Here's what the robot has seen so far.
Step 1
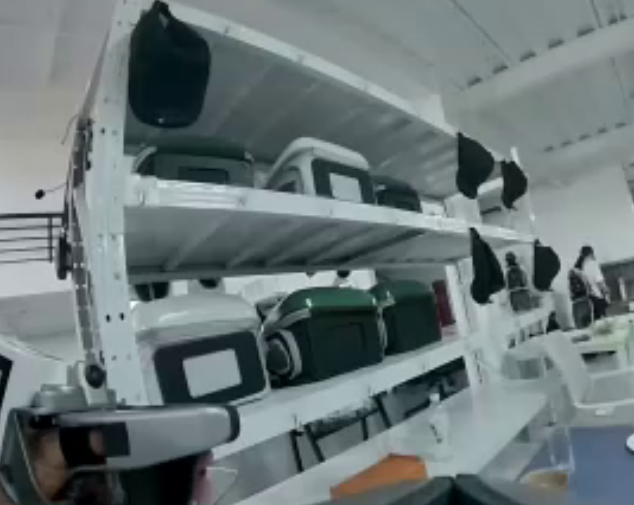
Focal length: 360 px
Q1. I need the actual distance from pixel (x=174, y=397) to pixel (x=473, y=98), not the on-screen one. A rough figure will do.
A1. 3.0 m.

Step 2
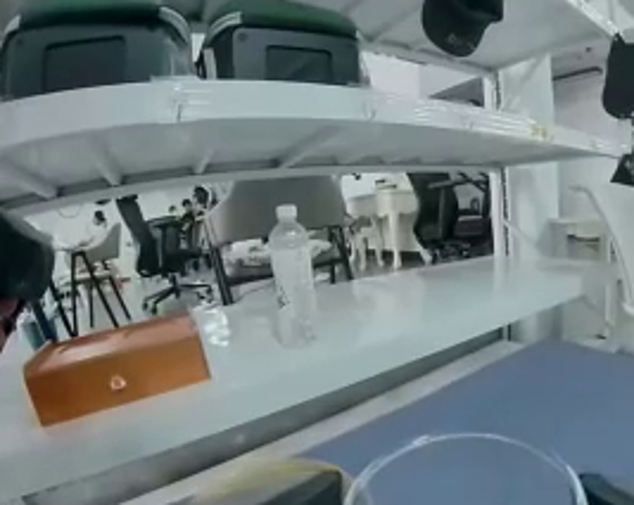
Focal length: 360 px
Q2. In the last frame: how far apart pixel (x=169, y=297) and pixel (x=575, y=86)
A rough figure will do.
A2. 5.5 m.

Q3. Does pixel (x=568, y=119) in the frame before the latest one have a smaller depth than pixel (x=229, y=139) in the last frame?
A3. No.

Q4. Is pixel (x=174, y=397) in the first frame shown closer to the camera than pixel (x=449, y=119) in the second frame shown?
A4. No.

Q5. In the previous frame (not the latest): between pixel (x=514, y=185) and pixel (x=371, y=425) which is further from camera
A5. Pixel (x=371, y=425).

